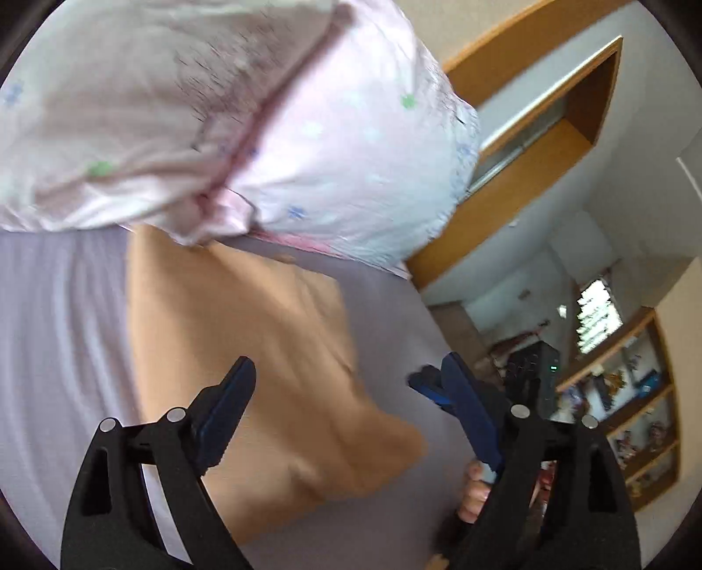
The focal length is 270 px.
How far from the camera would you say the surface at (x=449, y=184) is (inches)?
I'd say 16 in.
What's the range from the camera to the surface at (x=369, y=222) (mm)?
About 386 mm from the camera.
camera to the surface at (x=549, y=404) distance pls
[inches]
Maybe 7 in.
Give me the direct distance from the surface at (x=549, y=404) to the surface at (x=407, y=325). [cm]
I get 35 cm.
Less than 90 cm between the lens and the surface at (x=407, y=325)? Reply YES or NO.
YES.
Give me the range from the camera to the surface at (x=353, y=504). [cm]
That's 20 cm.
